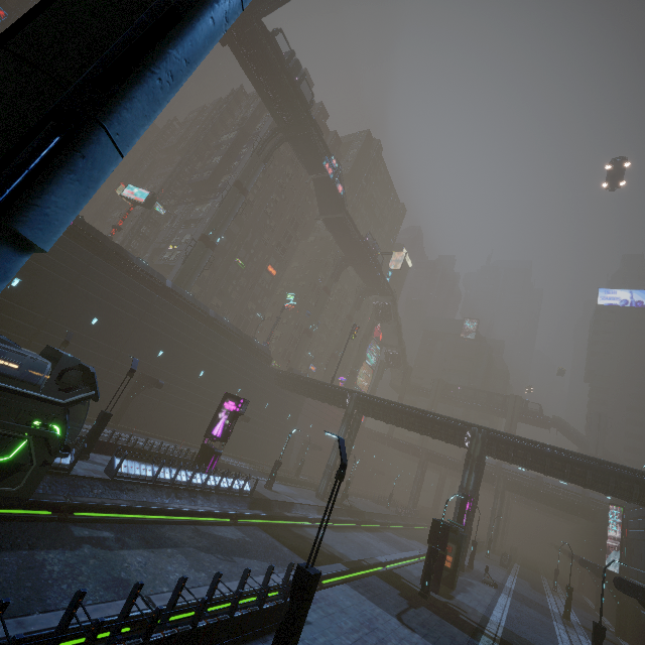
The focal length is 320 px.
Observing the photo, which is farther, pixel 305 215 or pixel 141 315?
pixel 305 215

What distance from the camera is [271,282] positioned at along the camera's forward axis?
56.4m

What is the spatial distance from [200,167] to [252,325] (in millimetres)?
30041

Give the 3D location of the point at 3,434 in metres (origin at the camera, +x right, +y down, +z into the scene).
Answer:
(-10.19, 3.59, 10.30)

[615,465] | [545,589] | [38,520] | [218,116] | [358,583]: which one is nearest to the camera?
[38,520]

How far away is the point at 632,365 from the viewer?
75.2m

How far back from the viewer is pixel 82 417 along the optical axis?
1029 inches

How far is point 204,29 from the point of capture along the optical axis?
271 cm

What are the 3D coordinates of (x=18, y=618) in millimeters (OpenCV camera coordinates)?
(-6511, 6338, 6910)

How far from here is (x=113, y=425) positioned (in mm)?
28078

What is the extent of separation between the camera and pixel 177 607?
944 cm

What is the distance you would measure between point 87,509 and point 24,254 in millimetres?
16169

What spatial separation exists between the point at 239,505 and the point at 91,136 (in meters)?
25.0

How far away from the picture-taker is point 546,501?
171 ft

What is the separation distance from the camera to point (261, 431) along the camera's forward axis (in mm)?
44594

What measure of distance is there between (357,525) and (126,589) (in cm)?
2918

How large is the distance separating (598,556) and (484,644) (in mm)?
45520

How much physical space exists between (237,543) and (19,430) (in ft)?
40.1

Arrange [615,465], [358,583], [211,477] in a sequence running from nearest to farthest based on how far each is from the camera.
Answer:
[358,583]
[211,477]
[615,465]

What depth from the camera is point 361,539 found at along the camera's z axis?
30.0 metres

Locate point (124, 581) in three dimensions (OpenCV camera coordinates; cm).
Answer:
(-658, 859, 1072)

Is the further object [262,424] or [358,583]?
[262,424]

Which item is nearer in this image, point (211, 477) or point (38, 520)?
point (38, 520)
